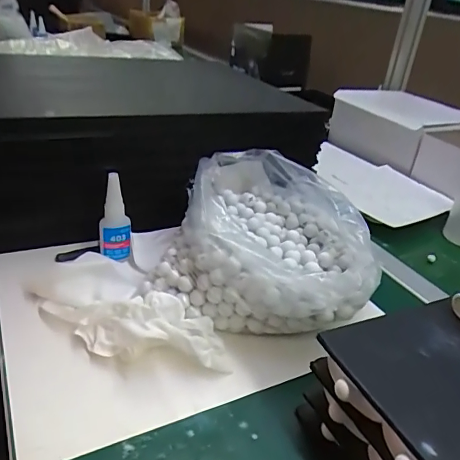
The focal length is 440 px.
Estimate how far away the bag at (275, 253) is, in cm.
49.7
